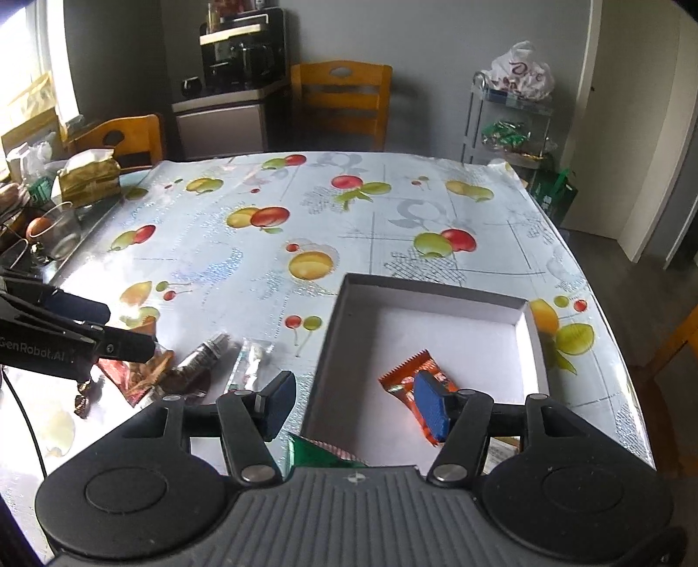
What's farther from the viewpoint: the surface at [174, 155] or the surface at [227, 168]? surface at [174, 155]
What's the depth to the surface at [471, 461] in mm? 60
What's the distance from my viewpoint to the surface at [299, 271] in mm? 394
Work out how far the surface at [620, 174] is from the camera's viewpoint. In mm, please. 1439
